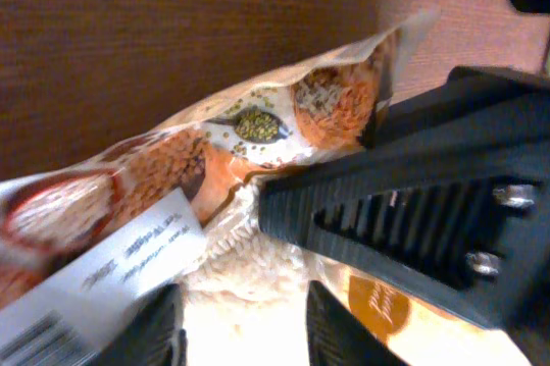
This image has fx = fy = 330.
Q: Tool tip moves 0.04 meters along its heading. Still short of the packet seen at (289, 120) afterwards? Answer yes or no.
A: no
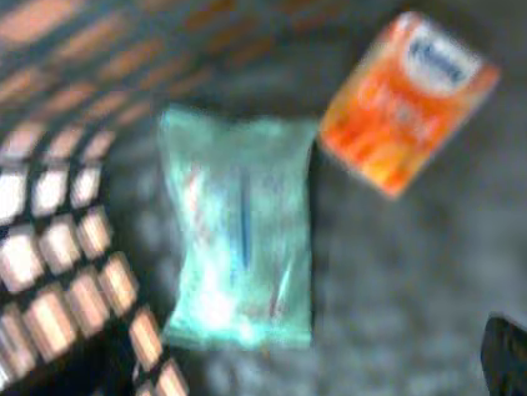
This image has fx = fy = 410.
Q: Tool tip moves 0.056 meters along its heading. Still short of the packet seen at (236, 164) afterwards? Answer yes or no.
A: yes
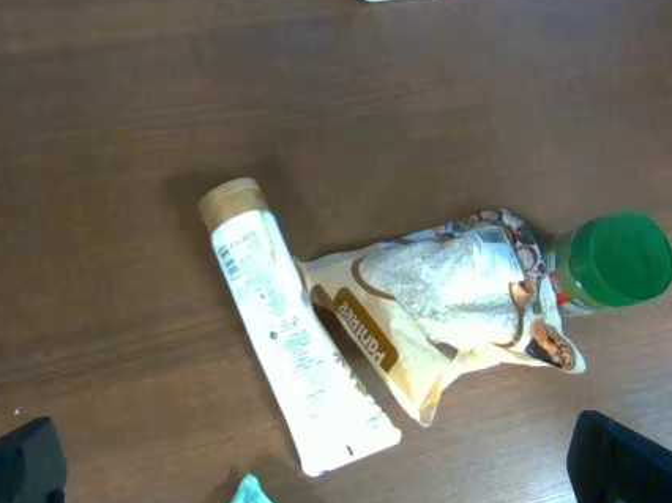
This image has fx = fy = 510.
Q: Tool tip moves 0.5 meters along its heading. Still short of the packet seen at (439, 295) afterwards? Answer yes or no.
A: no
